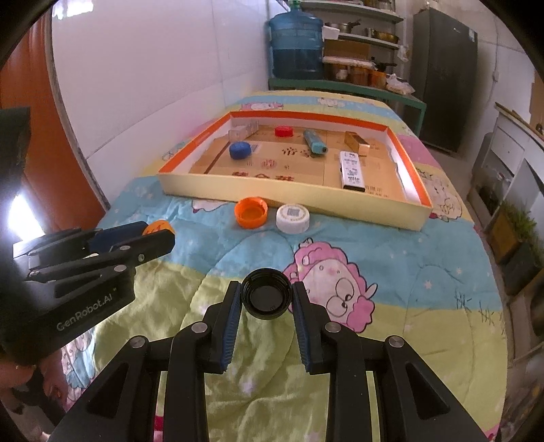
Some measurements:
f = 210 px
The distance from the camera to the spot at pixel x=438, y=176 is 25 cm.
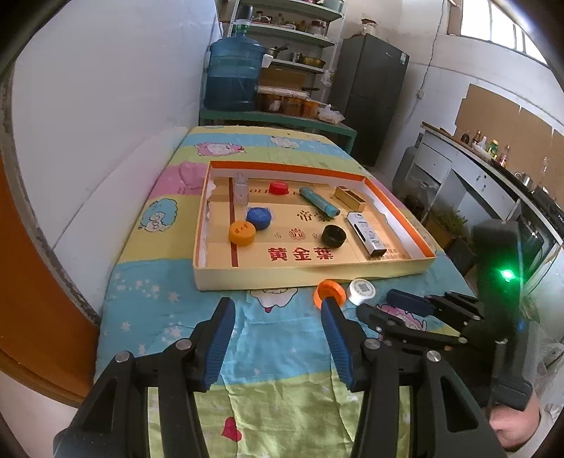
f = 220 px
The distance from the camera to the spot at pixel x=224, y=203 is 28 cm.
